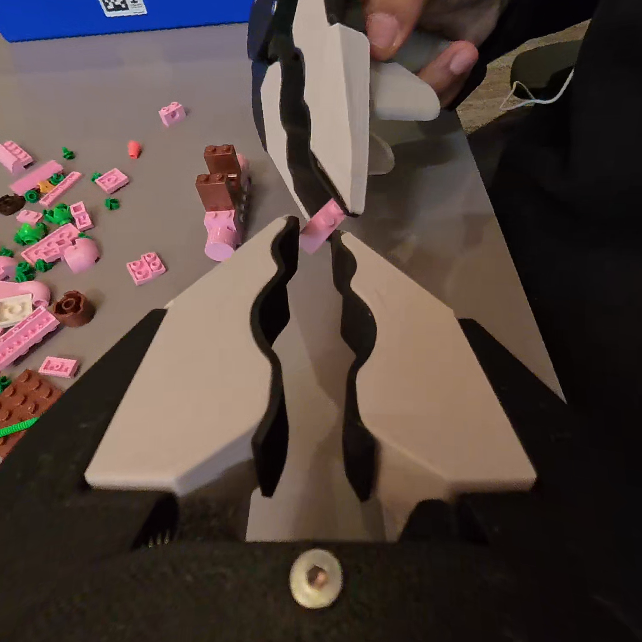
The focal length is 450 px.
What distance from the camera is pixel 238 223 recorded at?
0.805 feet

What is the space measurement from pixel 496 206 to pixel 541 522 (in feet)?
0.752

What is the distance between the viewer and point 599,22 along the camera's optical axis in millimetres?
190

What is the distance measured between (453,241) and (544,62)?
1.012 ft

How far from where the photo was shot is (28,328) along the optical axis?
8.89 inches

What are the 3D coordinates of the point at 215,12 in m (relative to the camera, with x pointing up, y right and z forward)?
(0.289, -0.098, 0.386)

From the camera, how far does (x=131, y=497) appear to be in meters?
0.066

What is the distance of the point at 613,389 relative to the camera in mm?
177

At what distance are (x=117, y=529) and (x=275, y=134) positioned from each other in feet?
0.542

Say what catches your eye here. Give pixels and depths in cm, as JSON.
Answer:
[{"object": "small pink brick", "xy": [321, 223], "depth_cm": 14.8}, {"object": "brown-and-pink partial build", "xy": [223, 200], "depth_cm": 23.2}]

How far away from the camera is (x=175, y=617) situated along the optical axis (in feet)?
0.168

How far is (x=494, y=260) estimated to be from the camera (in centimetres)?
22.8

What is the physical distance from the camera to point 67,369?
0.215 metres

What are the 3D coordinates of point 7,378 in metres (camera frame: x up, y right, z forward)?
(-0.025, -0.148, 0.218)
